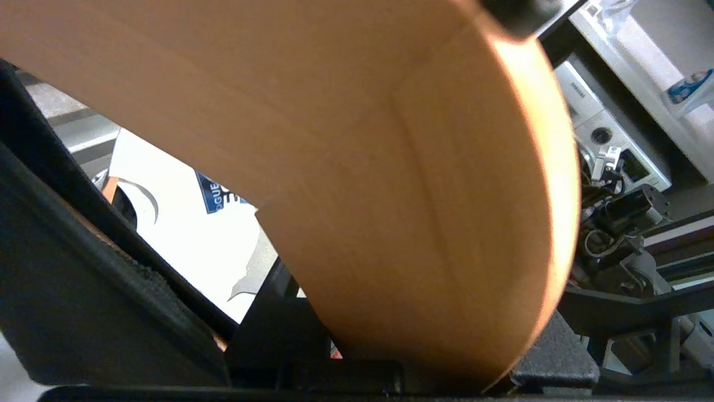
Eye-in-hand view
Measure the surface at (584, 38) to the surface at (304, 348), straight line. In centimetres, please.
160.1 cm

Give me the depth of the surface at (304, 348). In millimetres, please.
79 mm

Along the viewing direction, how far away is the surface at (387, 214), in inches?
2.4 in

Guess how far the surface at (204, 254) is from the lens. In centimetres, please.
83.6 cm

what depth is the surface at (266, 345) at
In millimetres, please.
79 mm

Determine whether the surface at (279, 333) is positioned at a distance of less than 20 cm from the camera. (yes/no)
yes

